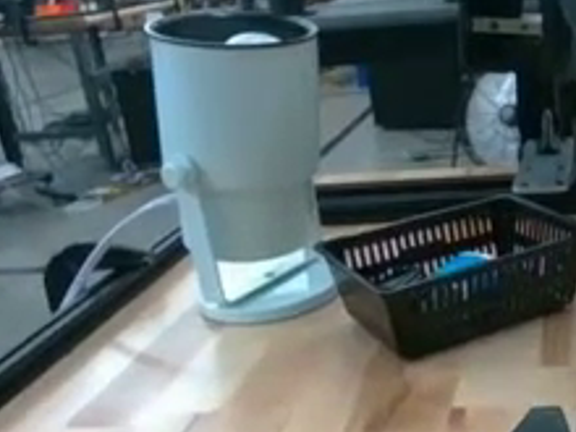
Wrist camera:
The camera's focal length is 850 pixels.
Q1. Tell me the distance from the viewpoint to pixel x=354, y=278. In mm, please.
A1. 455 mm, roughly.

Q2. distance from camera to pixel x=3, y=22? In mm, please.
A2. 3436 mm or so.

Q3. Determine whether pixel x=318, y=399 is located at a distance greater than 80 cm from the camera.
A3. Nope

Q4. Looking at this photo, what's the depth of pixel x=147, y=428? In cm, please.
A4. It's about 41.0 cm away.

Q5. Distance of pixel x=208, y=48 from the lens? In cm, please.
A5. 51.0 cm or so.

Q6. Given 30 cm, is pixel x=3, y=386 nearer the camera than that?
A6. Nope

